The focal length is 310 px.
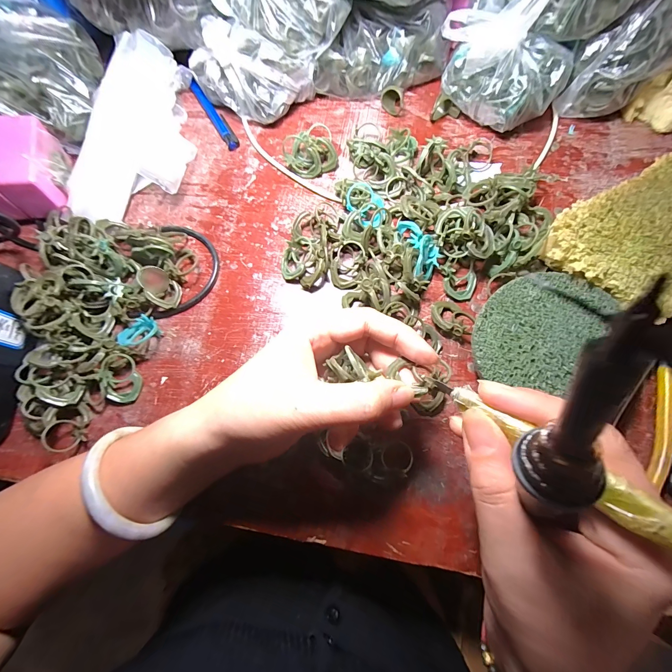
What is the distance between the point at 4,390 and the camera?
22.9cm

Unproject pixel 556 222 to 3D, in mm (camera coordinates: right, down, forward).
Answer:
(161, -83, 225)

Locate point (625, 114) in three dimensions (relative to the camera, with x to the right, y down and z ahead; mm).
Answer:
(277, -211, 294)

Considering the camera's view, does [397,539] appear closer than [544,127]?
Yes

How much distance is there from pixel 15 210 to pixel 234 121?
0.21m

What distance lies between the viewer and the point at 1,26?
25.9cm

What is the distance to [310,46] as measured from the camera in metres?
0.27

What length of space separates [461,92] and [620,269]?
0.671 ft

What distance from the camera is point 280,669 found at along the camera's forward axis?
0.536 feet

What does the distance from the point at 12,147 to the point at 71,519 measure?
0.29 m

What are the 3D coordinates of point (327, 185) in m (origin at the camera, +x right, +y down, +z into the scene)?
(-0.008, -0.143, 0.292)

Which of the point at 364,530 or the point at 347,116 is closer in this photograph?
the point at 364,530

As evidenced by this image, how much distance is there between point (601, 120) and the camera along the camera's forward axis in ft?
0.98

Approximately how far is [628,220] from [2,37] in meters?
0.52

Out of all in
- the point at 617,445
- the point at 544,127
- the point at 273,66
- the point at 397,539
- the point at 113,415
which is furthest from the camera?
the point at 544,127

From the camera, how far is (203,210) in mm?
289

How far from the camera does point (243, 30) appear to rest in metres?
0.27

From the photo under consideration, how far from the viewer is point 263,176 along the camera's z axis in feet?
0.98

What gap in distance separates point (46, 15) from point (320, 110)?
0.26 metres

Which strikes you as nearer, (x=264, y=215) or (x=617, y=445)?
(x=617, y=445)

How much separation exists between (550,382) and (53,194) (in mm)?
430

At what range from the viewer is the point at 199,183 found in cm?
29.8

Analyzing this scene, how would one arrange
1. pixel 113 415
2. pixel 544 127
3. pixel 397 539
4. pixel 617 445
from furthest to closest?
pixel 544 127
pixel 113 415
pixel 397 539
pixel 617 445
